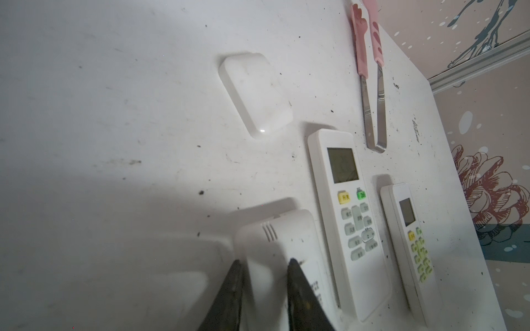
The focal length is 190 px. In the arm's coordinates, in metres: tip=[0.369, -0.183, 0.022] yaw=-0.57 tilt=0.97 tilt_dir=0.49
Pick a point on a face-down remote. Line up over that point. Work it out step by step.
Face-down remote: at (286, 240)
Spot straight below the gripper: (262, 269)
Gap right in the picture ≈ 0.014 m
Gap up in the picture ≈ 0.012 m
Picture right, in the arm's axes = (cos(yaw), sin(yaw)) = (cos(-0.57), sin(-0.57)) = (0.842, -0.540)
Picture up, in the arm's axes = (-sin(yaw), cos(yaw)) = (0.540, 0.842)
Move = gap right * picture right + gap up * picture up = 0.014 * (0.842, -0.540) + 0.012 * (0.540, 0.842) = (0.018, 0.003) m
Goal = tip + move = (0.369, -0.183) + (0.018, 0.003) = (0.387, -0.180) m
Length of the move = sqrt(0.018^2 + 0.003^2) = 0.018 m
Lined up to begin with (within 0.02 m)? 0.018 < 0.02, so yes
